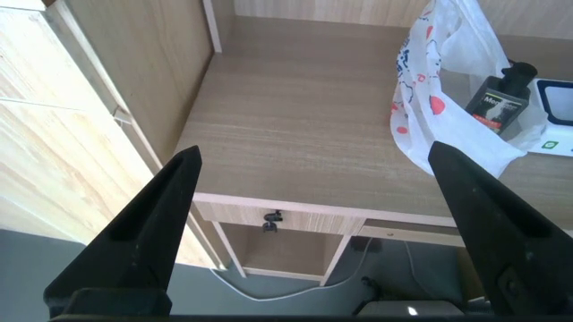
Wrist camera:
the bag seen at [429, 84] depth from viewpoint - 403 mm
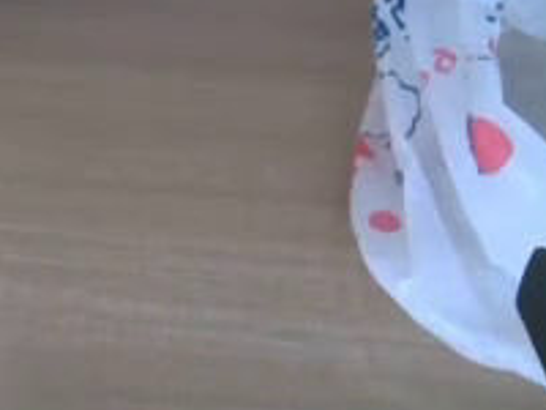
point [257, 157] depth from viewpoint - 539 mm
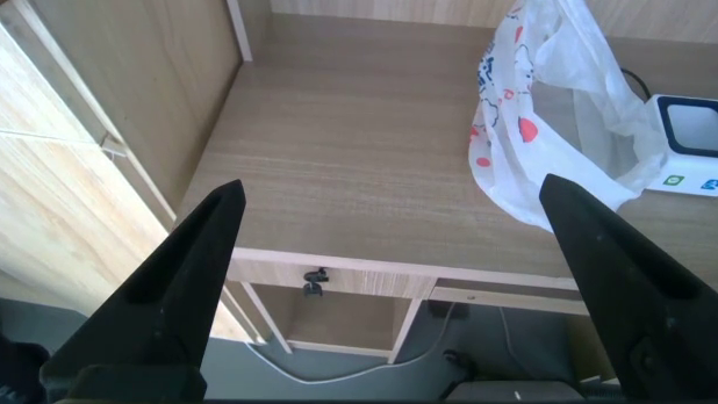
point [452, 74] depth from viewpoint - 594 mm
